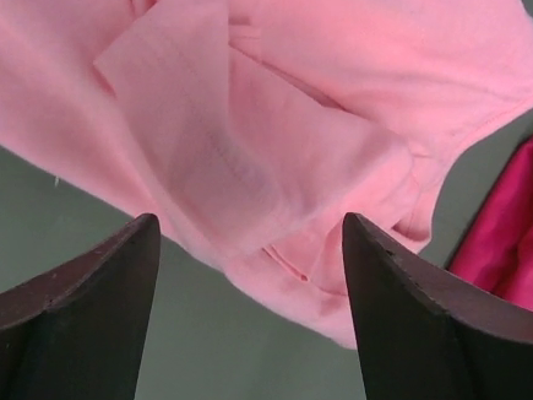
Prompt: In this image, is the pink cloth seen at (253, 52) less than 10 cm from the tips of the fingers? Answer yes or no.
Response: Yes.

